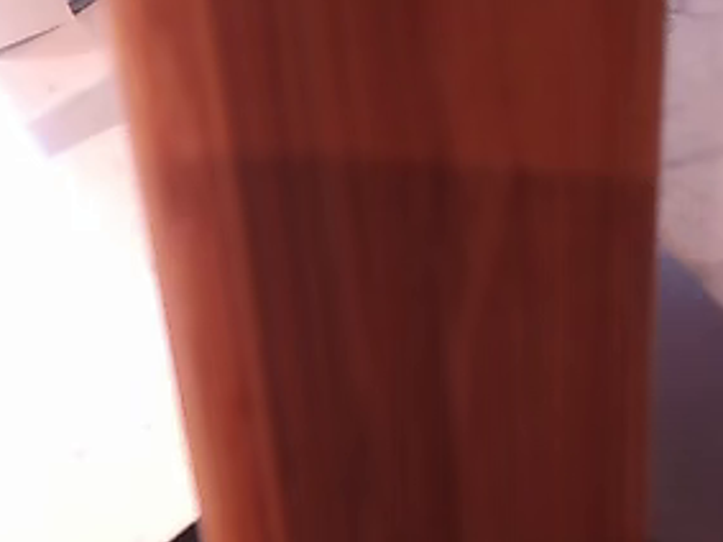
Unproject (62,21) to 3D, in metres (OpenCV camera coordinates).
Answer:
(-0.214, -0.178, 0.844)

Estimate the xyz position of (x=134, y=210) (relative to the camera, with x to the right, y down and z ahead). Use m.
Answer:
(-0.093, -0.025, 0.479)

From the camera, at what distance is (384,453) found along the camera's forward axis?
0.079 meters

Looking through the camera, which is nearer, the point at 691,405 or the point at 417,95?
the point at 417,95

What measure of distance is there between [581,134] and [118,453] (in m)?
0.274

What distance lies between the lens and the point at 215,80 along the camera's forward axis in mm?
68

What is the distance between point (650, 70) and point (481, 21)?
0.011m

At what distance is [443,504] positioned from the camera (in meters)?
0.081

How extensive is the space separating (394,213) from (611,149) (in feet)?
0.046

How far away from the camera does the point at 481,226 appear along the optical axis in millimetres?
73

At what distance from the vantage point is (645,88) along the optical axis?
0.233 ft

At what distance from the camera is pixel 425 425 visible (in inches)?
3.09

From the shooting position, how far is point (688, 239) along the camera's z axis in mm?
295

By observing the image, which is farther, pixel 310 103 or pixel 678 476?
pixel 678 476

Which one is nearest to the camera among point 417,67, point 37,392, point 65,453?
point 417,67

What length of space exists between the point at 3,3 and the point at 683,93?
60.2 centimetres

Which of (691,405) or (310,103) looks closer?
(310,103)

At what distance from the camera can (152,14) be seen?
6.8 centimetres

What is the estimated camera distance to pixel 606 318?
0.077m

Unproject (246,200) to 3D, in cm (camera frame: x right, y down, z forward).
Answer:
(-0.7, -0.4, 7.2)

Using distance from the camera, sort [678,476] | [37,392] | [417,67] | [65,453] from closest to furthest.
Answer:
[417,67] < [678,476] < [65,453] < [37,392]
